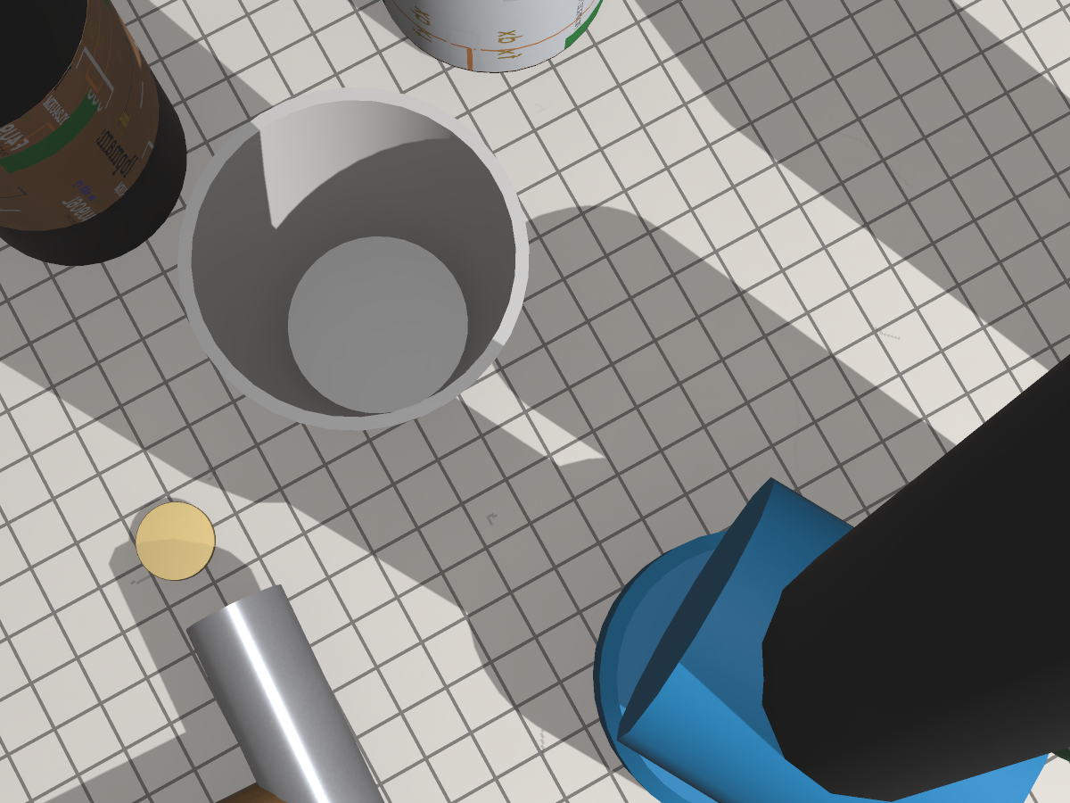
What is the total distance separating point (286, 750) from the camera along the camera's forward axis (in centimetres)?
41.3

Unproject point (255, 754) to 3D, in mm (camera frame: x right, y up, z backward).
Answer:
(-70, -88, -416)

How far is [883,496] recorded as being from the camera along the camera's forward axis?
17.81 inches

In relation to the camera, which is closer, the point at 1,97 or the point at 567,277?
the point at 1,97

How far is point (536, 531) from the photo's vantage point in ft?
1.47

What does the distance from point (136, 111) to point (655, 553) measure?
0.18m

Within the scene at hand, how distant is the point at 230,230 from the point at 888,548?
21.5 cm

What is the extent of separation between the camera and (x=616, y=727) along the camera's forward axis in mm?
409

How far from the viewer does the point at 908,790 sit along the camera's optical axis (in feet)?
0.88

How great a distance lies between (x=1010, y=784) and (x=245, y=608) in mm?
206

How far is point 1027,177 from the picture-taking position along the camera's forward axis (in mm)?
466

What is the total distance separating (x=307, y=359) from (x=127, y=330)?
0.05 metres

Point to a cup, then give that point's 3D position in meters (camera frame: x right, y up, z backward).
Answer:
(353,259), at (-0.049, 0.039, -0.454)

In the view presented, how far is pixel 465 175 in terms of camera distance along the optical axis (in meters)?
0.39

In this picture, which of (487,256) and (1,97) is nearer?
(1,97)

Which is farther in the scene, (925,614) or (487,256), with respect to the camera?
(487,256)

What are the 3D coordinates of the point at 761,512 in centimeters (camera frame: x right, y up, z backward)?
(4.0, -2.0, -29.6)

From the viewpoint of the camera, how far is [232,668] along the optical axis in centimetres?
41.6
